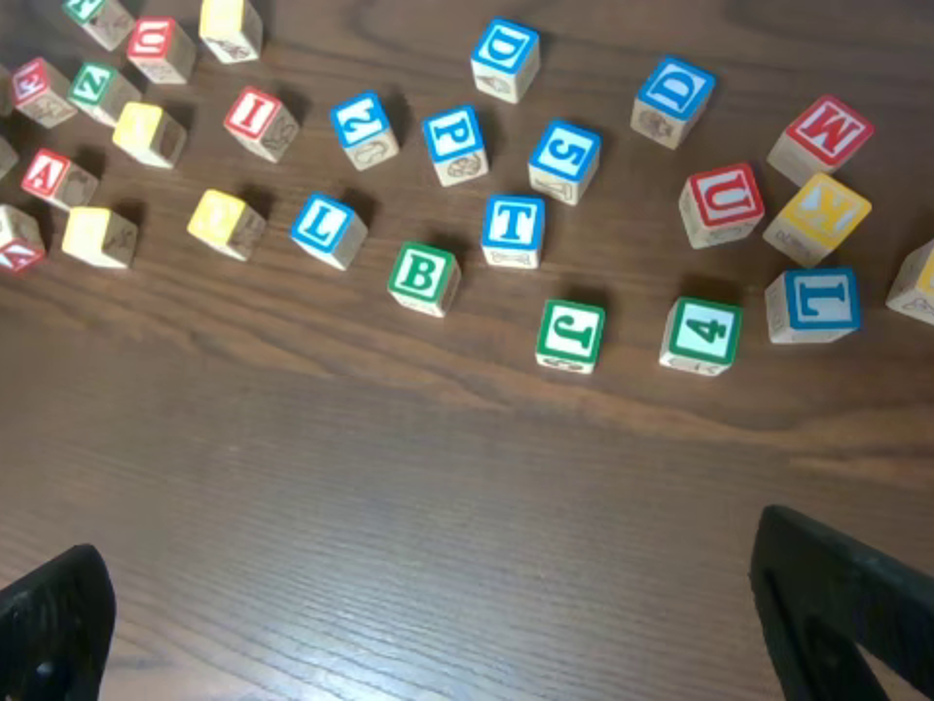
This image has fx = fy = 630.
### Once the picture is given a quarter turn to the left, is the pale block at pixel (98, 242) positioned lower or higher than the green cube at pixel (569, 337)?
Lower

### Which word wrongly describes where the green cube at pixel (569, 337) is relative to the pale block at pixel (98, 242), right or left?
Left

